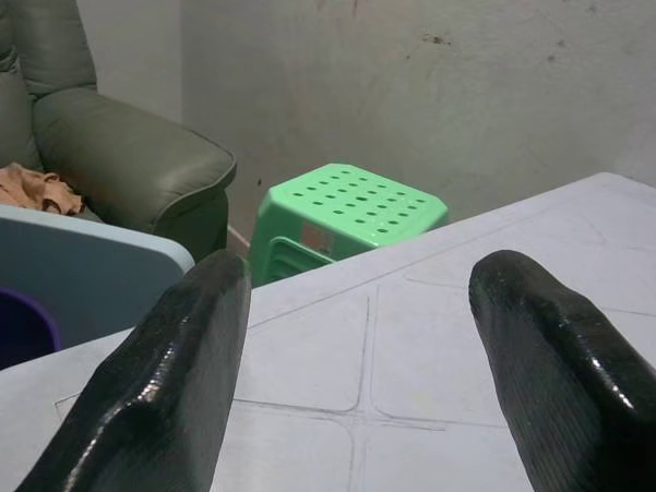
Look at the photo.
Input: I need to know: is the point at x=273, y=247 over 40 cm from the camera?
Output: Yes.
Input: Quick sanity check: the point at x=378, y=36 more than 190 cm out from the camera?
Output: No.
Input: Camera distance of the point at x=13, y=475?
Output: 13.6 cm.
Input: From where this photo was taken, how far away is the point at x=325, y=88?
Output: 101.7 cm.
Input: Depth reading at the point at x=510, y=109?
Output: 77.0 cm.
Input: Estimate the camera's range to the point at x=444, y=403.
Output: 20.2 cm.
